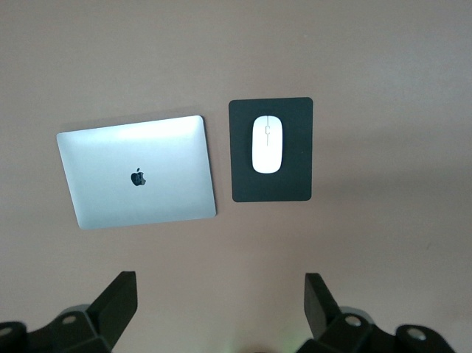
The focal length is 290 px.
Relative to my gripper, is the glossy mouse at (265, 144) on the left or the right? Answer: right
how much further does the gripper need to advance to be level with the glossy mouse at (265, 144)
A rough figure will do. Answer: approximately 40 centimeters
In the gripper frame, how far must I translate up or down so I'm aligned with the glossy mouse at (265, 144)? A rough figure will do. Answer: up by 10 centimeters
